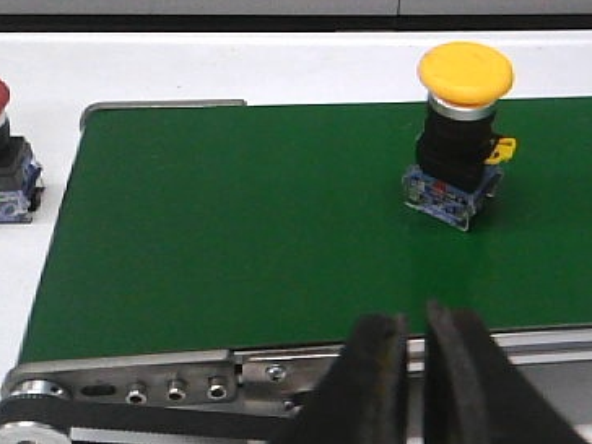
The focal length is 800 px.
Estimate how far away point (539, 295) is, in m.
0.326
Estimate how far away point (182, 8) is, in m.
0.578
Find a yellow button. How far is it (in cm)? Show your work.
Position in the image: (464, 74)
Edge pixels: (418, 74), (513, 74)
Size in pixels = 513 - 418 = 95 px
Actual size ≈ 3.7 cm
Depth = focal length × actual size / size in pixels = 800 × 3.7 / 95 = 31.2 cm
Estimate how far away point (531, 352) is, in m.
0.321
